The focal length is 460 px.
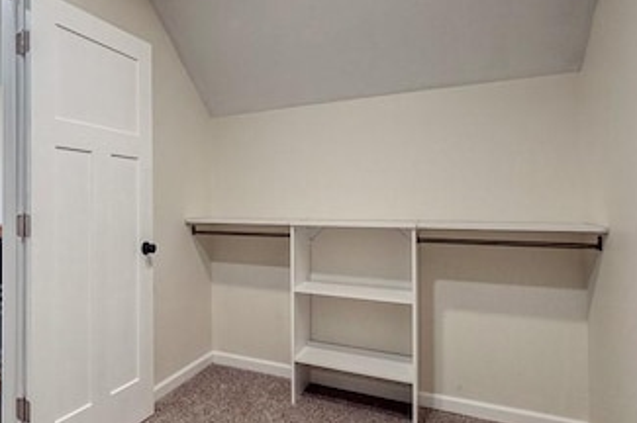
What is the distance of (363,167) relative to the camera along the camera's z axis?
9.73ft

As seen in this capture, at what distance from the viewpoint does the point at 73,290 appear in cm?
184

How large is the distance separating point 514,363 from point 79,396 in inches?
86.0

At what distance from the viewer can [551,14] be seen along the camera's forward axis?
2470mm

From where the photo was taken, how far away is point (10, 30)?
1623 millimetres

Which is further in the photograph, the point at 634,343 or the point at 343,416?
the point at 343,416

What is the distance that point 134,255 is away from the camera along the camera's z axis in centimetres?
225

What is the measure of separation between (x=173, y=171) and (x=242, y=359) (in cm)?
137

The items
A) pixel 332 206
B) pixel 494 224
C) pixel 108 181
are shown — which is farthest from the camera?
pixel 332 206

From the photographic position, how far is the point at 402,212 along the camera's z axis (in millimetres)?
2910

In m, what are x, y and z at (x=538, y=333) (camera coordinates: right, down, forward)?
(1.02, 0.61, 2.74)

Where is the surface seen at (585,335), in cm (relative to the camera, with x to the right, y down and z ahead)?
(120, 59, 268)

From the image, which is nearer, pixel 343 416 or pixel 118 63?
pixel 118 63

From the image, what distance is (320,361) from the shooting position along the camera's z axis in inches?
107

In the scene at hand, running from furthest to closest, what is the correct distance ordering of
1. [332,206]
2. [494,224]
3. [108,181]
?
[332,206]
[494,224]
[108,181]

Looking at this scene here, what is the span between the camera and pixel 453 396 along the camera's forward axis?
2.86 meters

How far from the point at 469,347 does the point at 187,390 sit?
1609 mm

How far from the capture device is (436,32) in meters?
2.57

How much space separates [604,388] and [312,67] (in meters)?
2.06

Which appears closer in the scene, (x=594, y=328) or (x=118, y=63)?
(x=118, y=63)

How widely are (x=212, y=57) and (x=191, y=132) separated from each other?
498 millimetres

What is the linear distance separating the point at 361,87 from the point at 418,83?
30 cm

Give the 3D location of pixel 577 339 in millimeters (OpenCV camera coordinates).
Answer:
(1167, 614, 2687)
